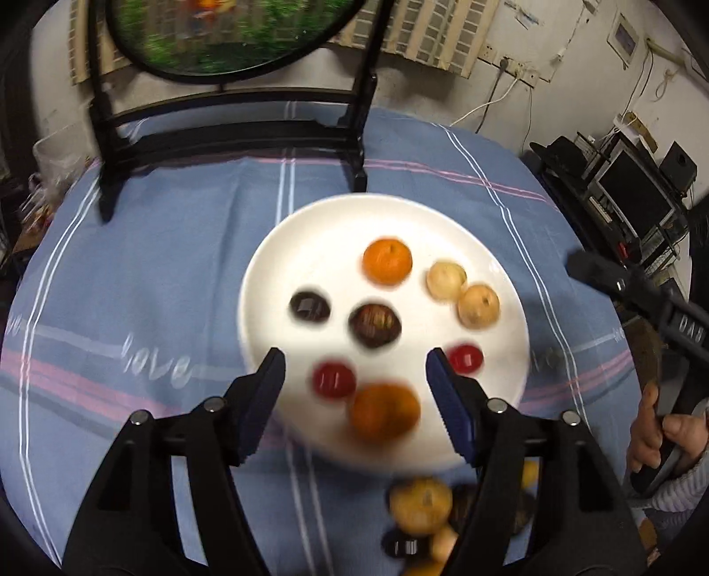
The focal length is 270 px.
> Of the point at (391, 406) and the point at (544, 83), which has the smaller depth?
point at (391, 406)
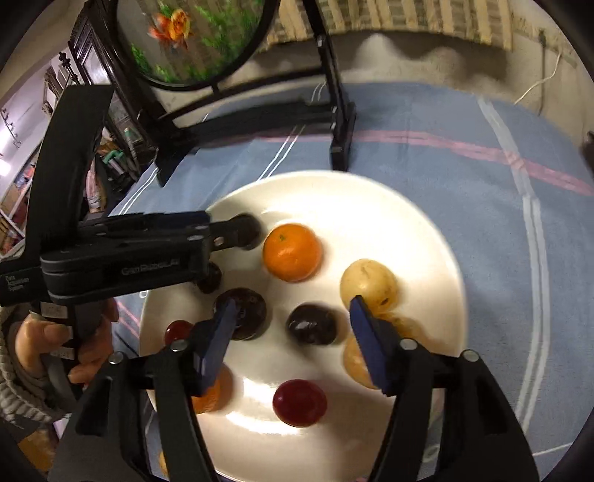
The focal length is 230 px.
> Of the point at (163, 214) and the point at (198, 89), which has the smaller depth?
point at (163, 214)
